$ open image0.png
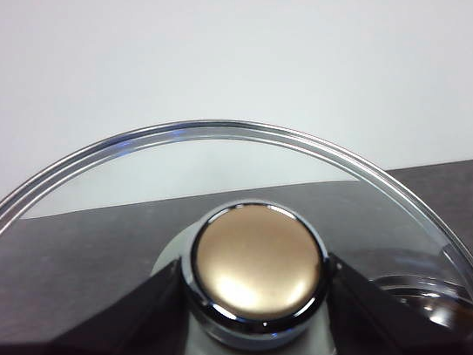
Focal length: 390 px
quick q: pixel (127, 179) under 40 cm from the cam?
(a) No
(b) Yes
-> (a)
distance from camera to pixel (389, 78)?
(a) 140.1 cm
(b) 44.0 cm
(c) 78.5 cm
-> (c)
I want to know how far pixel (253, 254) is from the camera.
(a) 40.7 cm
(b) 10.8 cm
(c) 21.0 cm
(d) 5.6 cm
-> (b)
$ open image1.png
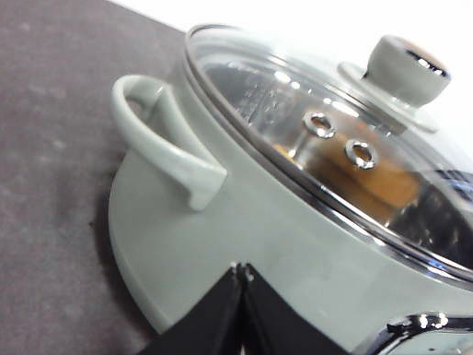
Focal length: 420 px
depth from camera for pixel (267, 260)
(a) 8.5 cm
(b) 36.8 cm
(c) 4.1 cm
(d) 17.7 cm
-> (d)
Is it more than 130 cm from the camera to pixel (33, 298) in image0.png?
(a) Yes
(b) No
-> (b)
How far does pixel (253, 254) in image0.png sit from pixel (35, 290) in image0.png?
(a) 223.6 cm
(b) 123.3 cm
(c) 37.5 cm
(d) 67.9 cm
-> (d)
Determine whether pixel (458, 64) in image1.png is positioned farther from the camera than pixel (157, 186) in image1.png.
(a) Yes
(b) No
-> (a)
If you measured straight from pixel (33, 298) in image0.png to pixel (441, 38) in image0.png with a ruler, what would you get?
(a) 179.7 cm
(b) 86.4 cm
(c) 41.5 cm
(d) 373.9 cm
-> (b)
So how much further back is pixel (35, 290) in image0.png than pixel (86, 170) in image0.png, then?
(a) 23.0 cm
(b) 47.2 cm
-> (b)
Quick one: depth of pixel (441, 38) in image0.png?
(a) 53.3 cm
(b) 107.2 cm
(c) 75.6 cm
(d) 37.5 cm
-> (c)
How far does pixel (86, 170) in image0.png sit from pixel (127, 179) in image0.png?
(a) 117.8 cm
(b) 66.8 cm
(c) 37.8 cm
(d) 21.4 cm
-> (b)
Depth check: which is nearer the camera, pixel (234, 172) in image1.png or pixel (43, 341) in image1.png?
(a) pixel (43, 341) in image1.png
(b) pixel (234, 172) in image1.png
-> (b)
